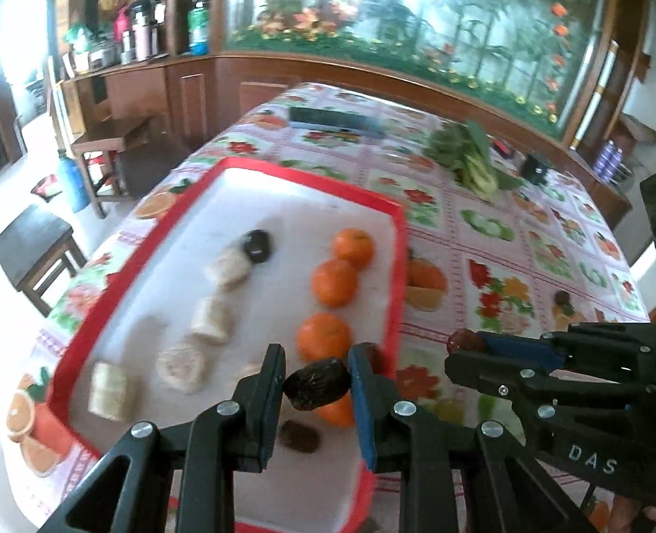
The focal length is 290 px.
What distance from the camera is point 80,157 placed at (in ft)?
3.088

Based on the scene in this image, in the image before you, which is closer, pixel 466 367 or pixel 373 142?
pixel 466 367

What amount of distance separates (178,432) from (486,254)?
33.1 cm

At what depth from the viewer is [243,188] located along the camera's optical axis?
0.976 feet

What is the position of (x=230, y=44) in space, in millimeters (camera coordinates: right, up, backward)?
(-429, 1013, -994)

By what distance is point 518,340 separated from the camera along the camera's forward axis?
0.138 m

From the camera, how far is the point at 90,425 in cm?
12.1

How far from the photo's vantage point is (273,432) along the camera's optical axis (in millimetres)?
76

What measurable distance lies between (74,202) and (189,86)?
899 mm

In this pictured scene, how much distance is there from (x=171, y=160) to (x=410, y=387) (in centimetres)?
94.9

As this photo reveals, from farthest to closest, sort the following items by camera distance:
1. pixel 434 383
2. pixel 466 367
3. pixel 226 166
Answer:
pixel 226 166 > pixel 434 383 > pixel 466 367

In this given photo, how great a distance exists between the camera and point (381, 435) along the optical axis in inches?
2.69

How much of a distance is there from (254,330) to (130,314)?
98mm

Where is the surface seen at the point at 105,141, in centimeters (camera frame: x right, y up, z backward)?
(-94.5, 54.9, -90.1)

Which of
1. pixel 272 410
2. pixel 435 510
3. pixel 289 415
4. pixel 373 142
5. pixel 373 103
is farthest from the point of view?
pixel 373 103

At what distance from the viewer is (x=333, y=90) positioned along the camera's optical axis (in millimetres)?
585

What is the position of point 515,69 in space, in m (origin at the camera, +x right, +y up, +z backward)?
(0.886, 0.928, -0.926)

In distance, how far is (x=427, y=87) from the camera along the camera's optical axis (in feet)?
3.313

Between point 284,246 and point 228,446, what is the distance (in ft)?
0.655

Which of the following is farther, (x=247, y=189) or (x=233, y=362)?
(x=247, y=189)

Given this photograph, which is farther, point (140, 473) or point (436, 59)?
point (436, 59)

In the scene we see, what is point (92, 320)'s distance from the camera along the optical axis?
15.0 cm

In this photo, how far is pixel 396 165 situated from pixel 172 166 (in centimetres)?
73.2
